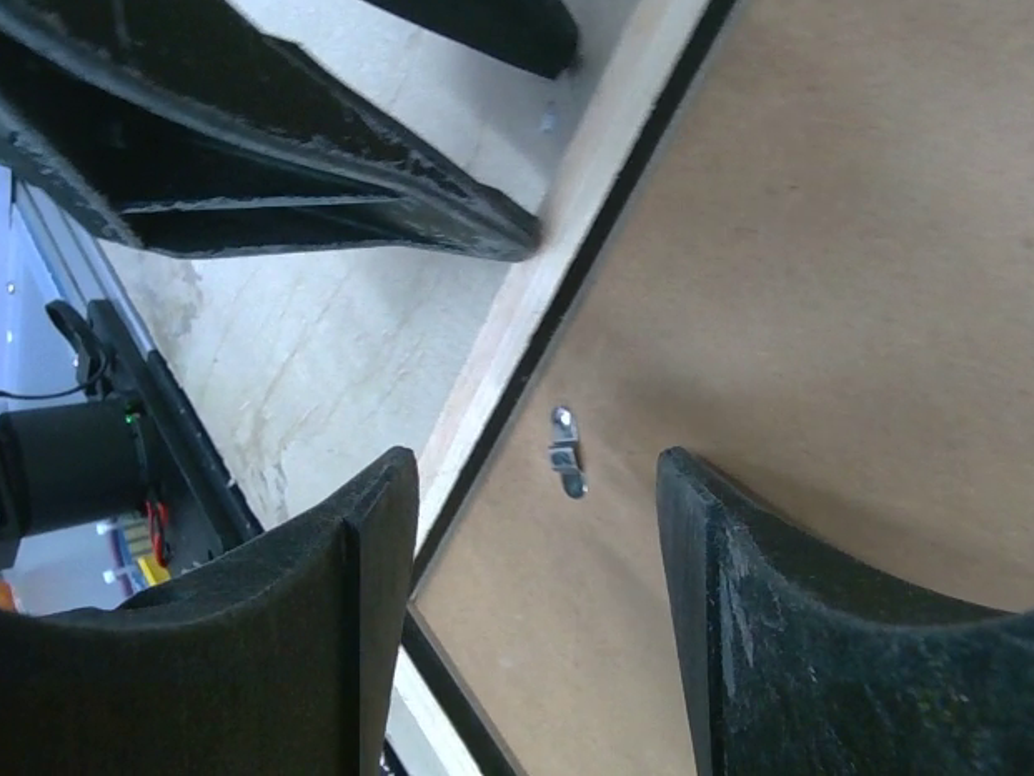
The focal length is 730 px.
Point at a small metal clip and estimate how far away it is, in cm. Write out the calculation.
Location: (563, 422)
Edge pixels: (557, 407), (572, 497)
Apparent size = √((572 − 557)² + (497 − 407)²) = 91 px
Actual size ≈ 2.2 cm
Depth = focal length × actual size / apparent size = 730 × 2.2 / 91 = 17.6 cm
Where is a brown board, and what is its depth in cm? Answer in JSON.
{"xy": [906, 313], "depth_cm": 12.0}
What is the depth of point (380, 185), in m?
0.128
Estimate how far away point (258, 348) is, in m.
0.305
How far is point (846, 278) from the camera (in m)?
0.126
